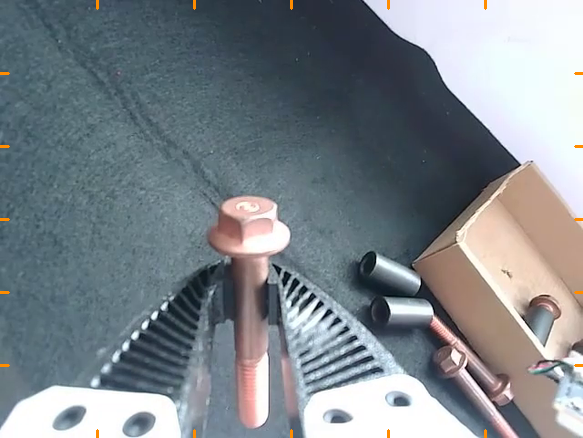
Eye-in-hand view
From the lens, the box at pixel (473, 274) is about 272 millimetres away.
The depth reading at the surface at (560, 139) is 419 millimetres.
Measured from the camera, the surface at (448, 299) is 290 millimetres away.
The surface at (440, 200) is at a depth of 356 millimetres.
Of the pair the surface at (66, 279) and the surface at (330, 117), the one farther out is the surface at (330, 117).
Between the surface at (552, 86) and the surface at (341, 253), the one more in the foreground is the surface at (341, 253).
